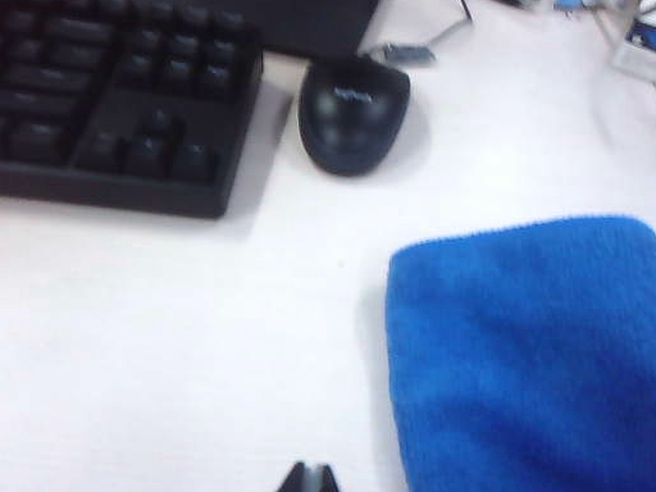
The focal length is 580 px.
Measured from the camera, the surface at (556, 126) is 37.8 cm away.
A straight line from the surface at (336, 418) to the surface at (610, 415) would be 9.5 cm long.
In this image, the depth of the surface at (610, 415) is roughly 17.5 cm.
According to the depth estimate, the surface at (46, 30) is 30.9 cm from the camera.
